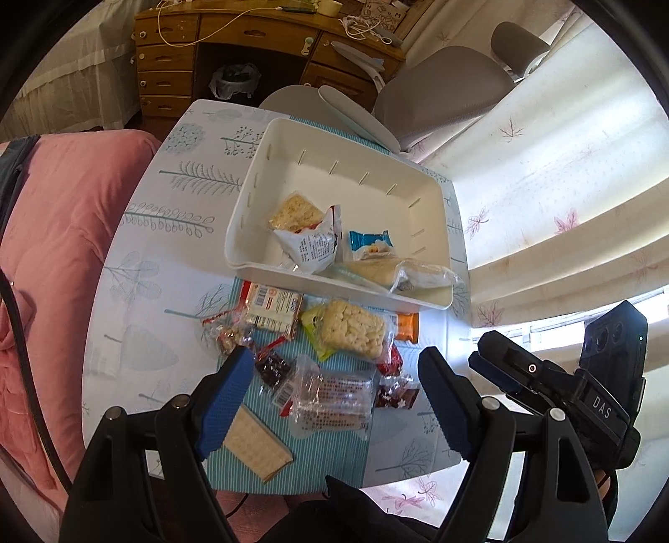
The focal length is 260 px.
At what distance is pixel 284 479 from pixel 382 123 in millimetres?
1023

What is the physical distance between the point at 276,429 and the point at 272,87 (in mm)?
1599

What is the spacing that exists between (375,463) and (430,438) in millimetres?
115

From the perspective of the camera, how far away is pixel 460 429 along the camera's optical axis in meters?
0.069

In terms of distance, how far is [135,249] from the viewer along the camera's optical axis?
287 mm

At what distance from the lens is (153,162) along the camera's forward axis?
0.325 m

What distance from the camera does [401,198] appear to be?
486 mm

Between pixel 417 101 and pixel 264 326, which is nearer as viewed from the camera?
pixel 264 326

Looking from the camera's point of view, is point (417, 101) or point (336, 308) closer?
point (336, 308)

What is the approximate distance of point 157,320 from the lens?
278 mm

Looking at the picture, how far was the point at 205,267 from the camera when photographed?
323mm

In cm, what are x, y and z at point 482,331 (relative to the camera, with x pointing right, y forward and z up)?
(30.3, 45.3, -9.7)

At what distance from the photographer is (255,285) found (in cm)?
33.9

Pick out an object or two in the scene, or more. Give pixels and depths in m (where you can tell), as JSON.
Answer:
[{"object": "white pouch", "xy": [311, 244], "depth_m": 0.308}, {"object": "biscuit block", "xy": [255, 442], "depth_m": 0.271}, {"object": "white bin", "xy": [272, 176], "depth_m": 0.398}, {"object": "curtain", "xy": [543, 188], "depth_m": 0.339}, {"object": "rice cracker", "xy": [292, 211], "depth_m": 0.361}, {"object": "wooden desk", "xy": [250, 42]}]

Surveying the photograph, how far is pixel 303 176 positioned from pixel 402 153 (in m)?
0.365

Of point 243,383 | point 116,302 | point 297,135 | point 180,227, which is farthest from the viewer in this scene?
point 297,135

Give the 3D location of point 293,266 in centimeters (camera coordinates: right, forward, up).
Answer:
(-4.8, 31.4, 2.1)

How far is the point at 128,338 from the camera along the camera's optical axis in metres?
0.255
